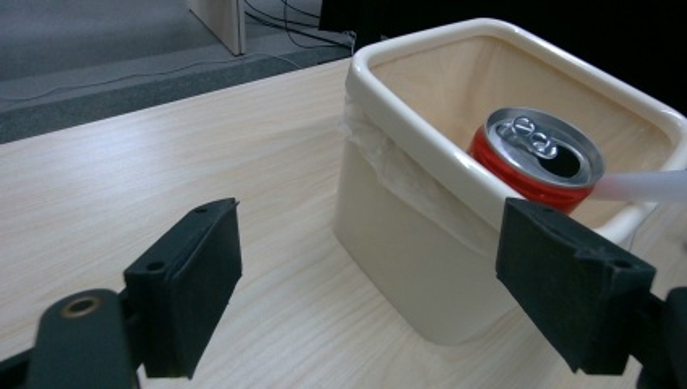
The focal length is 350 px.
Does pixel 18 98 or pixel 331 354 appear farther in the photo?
pixel 18 98

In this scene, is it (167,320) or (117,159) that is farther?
(117,159)

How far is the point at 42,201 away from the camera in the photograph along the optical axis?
272 millimetres

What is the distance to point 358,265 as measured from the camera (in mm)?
277

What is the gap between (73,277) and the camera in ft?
0.78

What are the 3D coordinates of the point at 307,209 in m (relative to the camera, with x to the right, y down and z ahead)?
(-0.032, 0.013, 0.308)

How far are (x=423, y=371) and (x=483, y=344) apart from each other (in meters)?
0.05

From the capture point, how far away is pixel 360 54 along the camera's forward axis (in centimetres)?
19.3

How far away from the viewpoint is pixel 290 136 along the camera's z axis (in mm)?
367

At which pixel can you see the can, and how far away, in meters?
[540, 159], 0.154 meters

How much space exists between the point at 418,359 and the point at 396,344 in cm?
1.8

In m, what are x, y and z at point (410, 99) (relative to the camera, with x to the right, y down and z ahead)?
(0.050, -0.071, 0.262)

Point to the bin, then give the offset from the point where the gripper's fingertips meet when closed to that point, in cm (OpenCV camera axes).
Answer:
(422, 243), offset (3.5, 2.0, 8.7)

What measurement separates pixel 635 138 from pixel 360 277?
206 mm

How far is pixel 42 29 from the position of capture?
4.971ft

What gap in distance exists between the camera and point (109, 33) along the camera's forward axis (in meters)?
1.58

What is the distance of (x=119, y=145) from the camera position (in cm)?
32.2

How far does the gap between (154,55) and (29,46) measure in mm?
466

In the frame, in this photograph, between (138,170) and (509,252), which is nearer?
(509,252)
